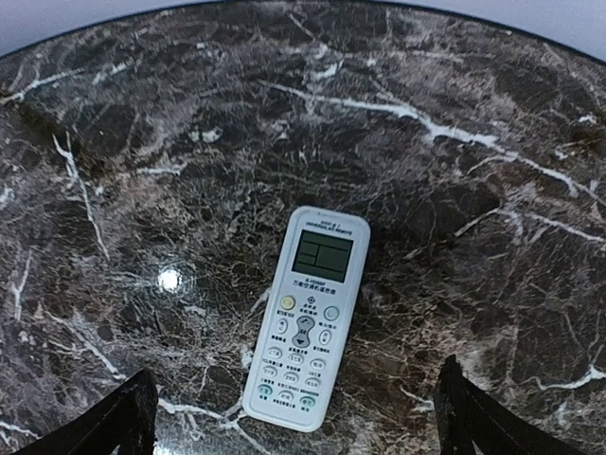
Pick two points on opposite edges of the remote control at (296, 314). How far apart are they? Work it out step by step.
Physical span ≈ 4.8 cm
Edge pixels: (266, 307), (347, 328)
Apparent span = sqrt((347 - 266)^2 + (328 - 307)^2) = 84 px
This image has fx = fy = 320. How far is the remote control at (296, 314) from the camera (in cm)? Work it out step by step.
Depth = focal length * physical span / apparent span = 320 * 4.8 / 84 = 18.3 cm
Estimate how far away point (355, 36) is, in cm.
25.2
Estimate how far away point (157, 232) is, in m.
0.225
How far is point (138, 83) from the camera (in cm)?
26.8
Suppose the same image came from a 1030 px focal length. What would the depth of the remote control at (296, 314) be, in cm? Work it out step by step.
Depth = focal length * physical span / apparent span = 1030 * 4.8 / 84 = 58.9 cm
